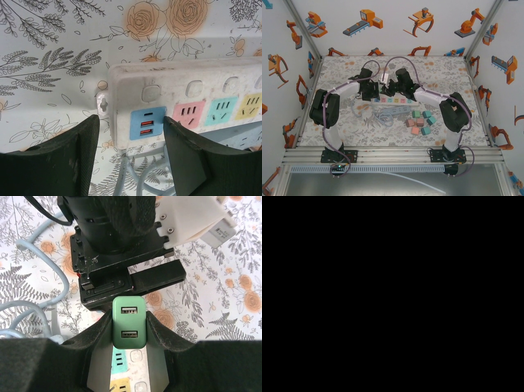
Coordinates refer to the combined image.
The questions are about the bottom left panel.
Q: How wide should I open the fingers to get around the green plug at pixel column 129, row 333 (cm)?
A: 2.5 centimetres
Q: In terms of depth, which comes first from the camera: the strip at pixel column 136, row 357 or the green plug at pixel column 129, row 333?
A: the green plug
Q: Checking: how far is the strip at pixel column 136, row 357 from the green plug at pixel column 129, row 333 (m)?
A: 0.119 metres
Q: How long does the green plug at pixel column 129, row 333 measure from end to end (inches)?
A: 1.5 inches
